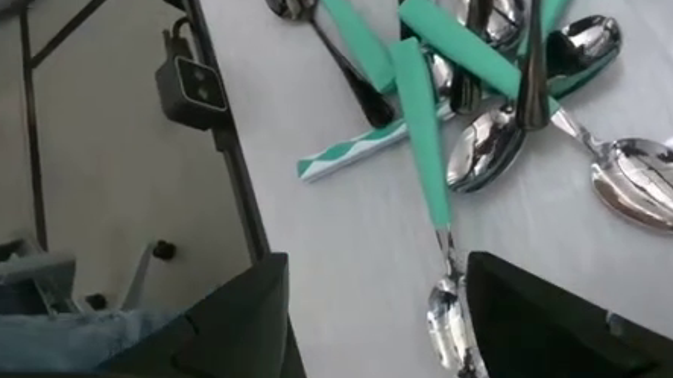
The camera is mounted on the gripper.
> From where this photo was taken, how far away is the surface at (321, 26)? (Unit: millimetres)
About 360 millimetres.
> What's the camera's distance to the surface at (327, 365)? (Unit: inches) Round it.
About 12 inches.
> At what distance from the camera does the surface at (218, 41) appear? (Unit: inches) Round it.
About 16 inches.
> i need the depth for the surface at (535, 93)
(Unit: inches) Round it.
About 10 inches.
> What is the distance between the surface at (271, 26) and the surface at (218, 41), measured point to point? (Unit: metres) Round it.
About 0.06 metres.
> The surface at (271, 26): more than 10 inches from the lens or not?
Yep.
